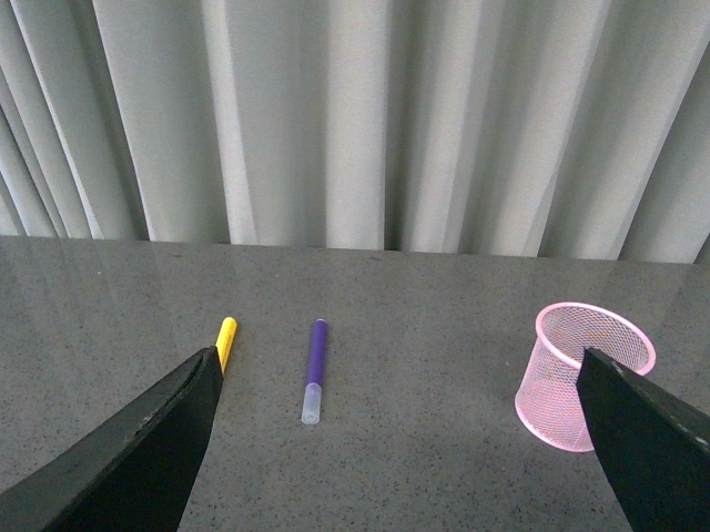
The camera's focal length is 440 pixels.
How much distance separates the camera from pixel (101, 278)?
about 57.8 cm
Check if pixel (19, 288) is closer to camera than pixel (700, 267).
yep
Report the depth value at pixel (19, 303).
about 52.8 cm
